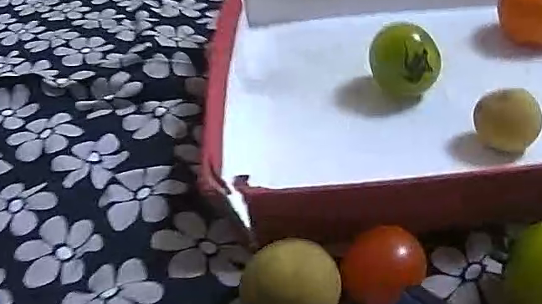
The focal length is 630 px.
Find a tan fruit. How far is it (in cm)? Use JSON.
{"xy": [507, 121], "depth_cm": 22.4}
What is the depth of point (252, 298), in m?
0.18
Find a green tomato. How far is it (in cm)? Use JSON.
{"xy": [405, 58], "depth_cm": 26.2}
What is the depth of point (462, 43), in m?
0.31
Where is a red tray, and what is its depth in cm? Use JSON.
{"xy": [534, 184], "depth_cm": 18.3}
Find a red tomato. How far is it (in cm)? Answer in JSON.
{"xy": [384, 267], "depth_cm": 17.9}
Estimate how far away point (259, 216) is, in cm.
19.6
